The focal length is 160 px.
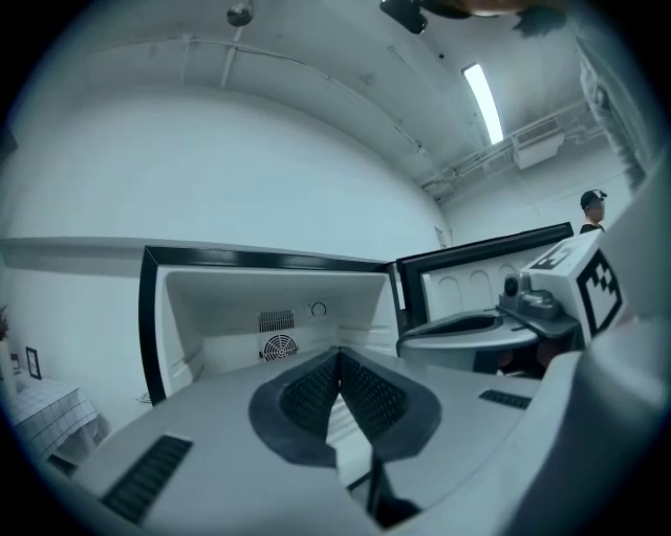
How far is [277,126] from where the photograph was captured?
1127 millimetres

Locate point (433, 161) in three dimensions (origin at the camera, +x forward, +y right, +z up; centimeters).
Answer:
(224.3, 172.8, 187.1)

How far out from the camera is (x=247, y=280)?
0.647ft

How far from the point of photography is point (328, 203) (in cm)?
122.2

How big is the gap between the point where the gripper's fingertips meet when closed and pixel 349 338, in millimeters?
347

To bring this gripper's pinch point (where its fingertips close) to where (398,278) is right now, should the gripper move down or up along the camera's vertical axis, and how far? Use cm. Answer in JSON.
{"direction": "up", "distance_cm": 2.6}

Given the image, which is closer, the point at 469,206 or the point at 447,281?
the point at 447,281

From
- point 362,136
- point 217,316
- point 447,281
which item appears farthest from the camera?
point 362,136

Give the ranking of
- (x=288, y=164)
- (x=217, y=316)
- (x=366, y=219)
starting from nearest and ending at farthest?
1. (x=217, y=316)
2. (x=288, y=164)
3. (x=366, y=219)

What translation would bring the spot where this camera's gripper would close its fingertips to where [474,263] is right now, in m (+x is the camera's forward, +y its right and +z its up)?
(0.132, 0.253, 0.059)

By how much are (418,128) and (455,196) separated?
200.1cm

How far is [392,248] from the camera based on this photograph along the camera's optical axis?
1.573 meters

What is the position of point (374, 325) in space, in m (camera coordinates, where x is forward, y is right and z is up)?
(0.348, 0.089, -0.137)

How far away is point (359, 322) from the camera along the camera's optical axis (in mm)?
392

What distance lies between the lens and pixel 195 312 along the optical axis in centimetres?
24.5

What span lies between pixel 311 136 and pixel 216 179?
1105 mm

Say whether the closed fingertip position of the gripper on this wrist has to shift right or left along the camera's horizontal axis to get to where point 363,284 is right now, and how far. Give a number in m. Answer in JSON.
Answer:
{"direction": "right", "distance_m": 0.052}

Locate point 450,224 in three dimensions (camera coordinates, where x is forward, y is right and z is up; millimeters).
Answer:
(3117, 2625, 968)

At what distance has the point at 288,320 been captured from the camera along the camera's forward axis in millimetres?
401

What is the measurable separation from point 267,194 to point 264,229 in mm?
266

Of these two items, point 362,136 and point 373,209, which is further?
point 362,136

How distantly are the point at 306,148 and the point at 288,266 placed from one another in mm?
1536

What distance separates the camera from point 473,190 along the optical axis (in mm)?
2620

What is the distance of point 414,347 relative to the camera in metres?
0.108

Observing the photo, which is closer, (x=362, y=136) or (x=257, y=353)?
(x=257, y=353)

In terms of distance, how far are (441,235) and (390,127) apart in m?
2.124

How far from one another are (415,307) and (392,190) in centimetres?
211.9
